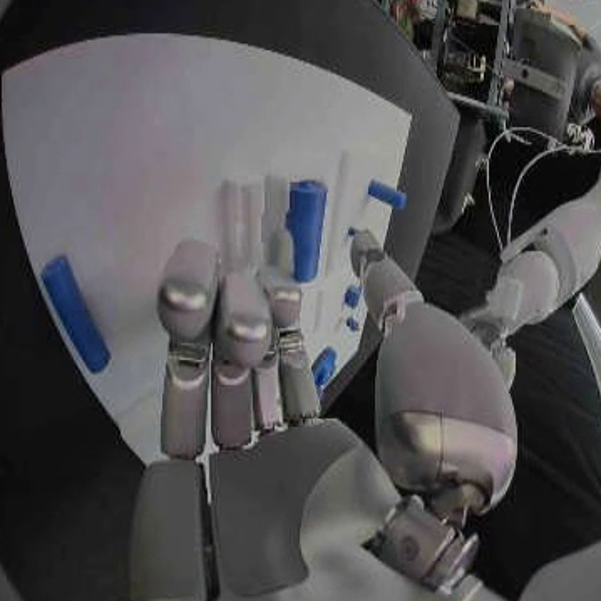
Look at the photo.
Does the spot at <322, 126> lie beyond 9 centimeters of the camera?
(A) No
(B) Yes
B
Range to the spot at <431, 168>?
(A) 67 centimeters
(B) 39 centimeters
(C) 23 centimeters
B
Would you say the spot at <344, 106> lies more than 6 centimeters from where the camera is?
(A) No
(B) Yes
B
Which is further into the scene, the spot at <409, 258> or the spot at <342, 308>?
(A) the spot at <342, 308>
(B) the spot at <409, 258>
B
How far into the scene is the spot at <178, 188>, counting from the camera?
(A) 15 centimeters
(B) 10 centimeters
B
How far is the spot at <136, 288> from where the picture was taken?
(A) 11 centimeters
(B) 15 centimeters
A
